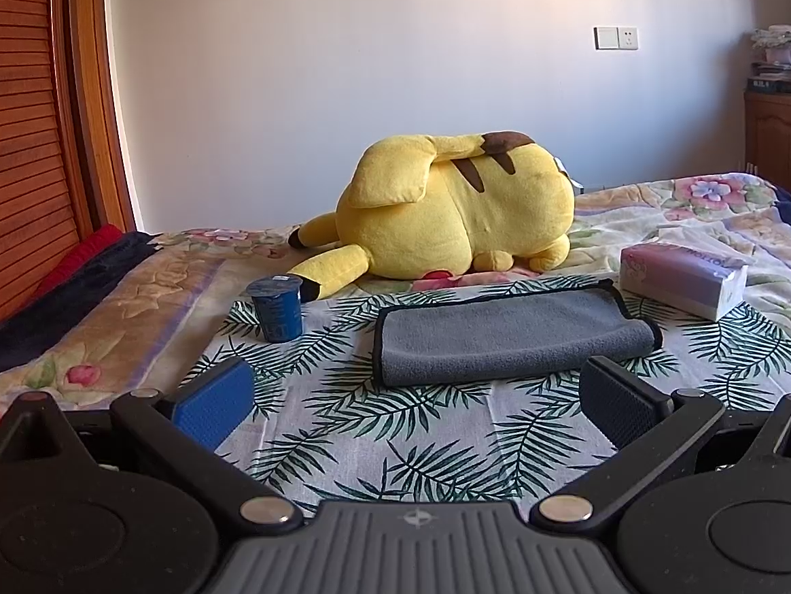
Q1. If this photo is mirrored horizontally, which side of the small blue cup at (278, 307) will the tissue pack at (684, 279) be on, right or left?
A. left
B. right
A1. A.

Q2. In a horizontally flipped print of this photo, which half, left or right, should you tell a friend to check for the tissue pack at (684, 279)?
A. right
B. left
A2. B.

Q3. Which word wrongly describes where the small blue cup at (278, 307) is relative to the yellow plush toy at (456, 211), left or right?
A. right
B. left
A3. A.

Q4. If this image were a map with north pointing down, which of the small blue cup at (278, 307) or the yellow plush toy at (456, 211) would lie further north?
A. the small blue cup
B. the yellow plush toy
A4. A.

